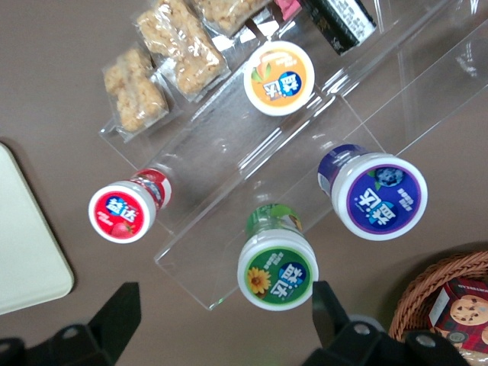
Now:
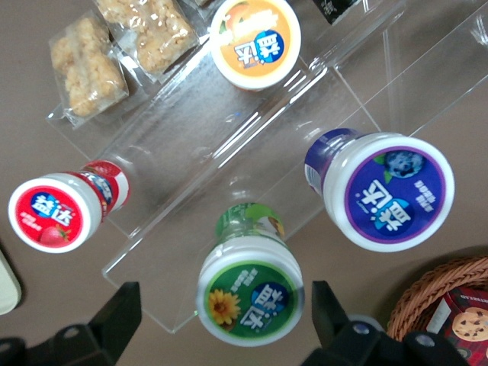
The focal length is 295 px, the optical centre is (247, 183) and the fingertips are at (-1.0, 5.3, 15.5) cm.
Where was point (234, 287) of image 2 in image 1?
[266, 265]
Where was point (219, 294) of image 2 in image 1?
[256, 271]
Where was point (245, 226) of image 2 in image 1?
[271, 222]
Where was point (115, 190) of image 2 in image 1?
[162, 193]
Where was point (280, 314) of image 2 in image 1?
[300, 286]
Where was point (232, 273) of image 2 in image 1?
[265, 255]
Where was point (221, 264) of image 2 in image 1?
[256, 249]
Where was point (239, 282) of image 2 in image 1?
[270, 262]
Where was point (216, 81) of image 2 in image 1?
[244, 103]
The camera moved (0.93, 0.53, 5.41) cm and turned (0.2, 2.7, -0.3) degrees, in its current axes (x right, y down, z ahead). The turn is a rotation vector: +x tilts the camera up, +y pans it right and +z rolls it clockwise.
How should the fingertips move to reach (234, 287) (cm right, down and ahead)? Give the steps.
Match in image 1: (266, 265)
Lens distortion: small
With the camera's turn undone = (266, 265) rotated by (-0.2, -2.7, 0.3) degrees = (252, 266)
Shift in y = 266 - 287 = -21 px
Pixels from centre = 266 - 183 = 83 px
Depth = (focal length · move down - pixels from centre · move ahead) / shift = (295 · 0.53 - 83 · 5.41) / (-21) = (156.35 - 449.03) / (-21) = -292.68 / (-21) = 13.9 cm
Right of the camera = (x - centre x) · depth / focal length = (234 - 247) · 13.9 / 295 = -0.6 cm
Down from the camera = (y - centre y) · depth / focal length = (287 - 183) · 13.9 / 295 = 4.9 cm
From the fingertips = (right, down, depth) - fingertips = (-0.6, 4.9, 13.9) - (-1.0, 5.3, 15.5) = (0.4, -0.4, -1.6) cm
Between the fingers? yes
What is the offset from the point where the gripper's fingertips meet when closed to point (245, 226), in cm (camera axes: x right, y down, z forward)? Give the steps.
Match in image 1: (271, 222)
Lens distortion: small
With the camera's turn undone = (271, 222) rotated by (-0.2, -2.7, 0.3) degrees = (257, 223)
Shift in x = 257 - 245 = 12 px
Pixels from centre = 257 - 247 = 10 px
Depth = (focal length · move right - pixels from centre · move ahead) / shift = (295 · 0.93 - 10 · 5.41) / 12 = (274.35 - 54.1) / 12 = 220.25 / 12 = 18.4 cm
Right of the camera = (x - centre x) · depth / focal length = (245 - 247) · 18.4 / 295 = -0.1 cm
Down from the camera = (y - centre y) · depth / focal length = (226 - 183) · 18.4 / 295 = 2.7 cm
From the fingertips = (right, down, depth) - fingertips = (-0.1, 2.7, 18.4) - (-1.0, 5.3, 15.5) = (0.9, -2.6, 2.9) cm
Between the fingers? no
